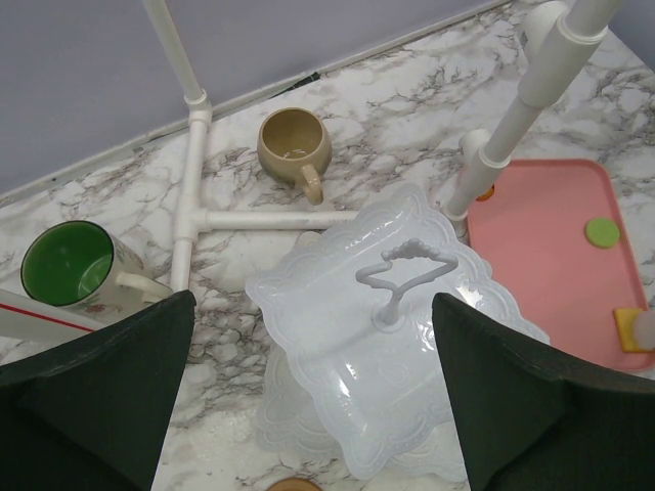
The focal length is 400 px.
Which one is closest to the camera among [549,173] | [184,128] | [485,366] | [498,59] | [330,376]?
[485,366]

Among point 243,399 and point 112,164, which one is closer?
point 243,399

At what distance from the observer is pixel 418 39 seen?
0.702 m

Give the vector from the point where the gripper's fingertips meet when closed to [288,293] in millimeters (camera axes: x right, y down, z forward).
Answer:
(-23, 10, 127)

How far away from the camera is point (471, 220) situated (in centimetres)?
57.3

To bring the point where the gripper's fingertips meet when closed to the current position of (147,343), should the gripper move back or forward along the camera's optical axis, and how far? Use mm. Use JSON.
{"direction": "back", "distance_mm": 38}

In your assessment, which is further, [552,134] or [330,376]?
[552,134]

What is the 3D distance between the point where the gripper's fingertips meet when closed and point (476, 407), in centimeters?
6.7

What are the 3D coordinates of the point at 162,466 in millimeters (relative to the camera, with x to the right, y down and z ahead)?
(-198, 254, 466)

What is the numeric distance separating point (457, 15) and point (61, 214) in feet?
2.418

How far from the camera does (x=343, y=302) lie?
275 millimetres

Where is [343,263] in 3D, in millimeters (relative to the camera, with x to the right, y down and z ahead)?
(9, 9, 284)

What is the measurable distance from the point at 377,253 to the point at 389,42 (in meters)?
0.551

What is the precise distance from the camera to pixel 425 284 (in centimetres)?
28.0

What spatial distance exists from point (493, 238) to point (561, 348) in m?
0.165

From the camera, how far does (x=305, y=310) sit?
10.72 inches

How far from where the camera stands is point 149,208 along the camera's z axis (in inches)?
23.02

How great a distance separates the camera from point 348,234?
290mm

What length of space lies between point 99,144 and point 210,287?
0.296m

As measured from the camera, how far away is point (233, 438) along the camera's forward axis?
47.7 cm

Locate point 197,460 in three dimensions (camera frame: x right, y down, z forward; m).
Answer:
(-0.158, 0.248, 0.468)

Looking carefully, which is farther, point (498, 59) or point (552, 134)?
point (498, 59)

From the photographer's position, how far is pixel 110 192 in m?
0.594

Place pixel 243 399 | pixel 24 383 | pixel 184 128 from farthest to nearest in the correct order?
pixel 184 128, pixel 243 399, pixel 24 383

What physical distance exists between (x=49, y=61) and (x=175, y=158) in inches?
7.49

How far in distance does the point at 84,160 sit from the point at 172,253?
236mm

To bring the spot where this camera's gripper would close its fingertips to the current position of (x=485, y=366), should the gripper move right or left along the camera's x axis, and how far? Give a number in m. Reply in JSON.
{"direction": "right", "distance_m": 0.045}
